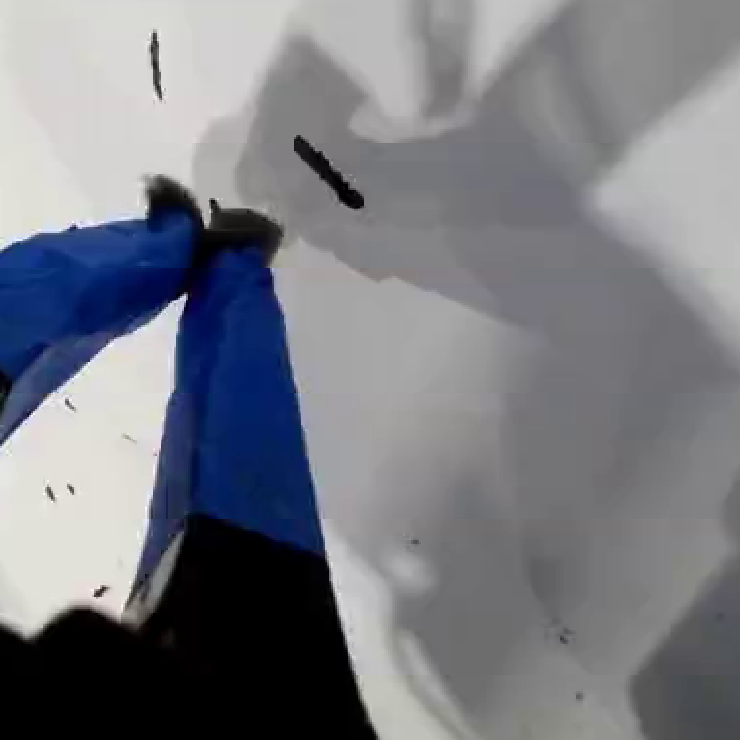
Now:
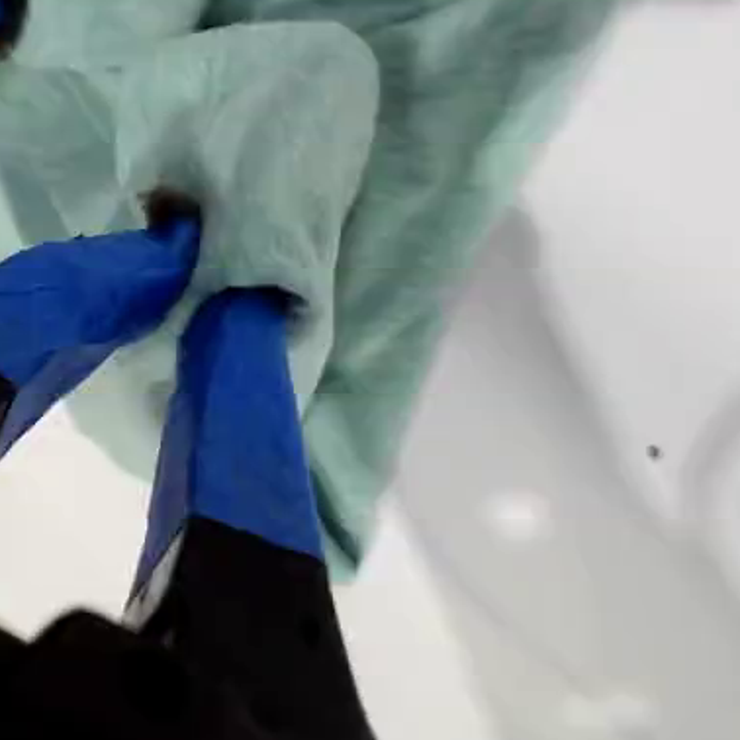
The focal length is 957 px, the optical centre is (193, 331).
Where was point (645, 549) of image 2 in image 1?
out of view
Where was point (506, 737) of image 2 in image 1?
out of view
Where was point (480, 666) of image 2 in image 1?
out of view
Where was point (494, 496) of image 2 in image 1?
out of view
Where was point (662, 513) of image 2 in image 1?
out of view
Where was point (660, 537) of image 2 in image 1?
out of view
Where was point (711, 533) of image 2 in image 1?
out of view
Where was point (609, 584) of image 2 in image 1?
out of view
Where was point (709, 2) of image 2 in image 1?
out of view
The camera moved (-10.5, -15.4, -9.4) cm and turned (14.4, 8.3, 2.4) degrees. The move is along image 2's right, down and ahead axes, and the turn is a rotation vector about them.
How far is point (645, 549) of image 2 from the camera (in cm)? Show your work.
Same point in image 1: out of view, so can't triangulate
Estimated depth ≈ 23.1 cm
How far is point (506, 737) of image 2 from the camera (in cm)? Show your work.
Same point in image 1: out of view, so can't triangulate
Estimated depth ≈ 26.1 cm
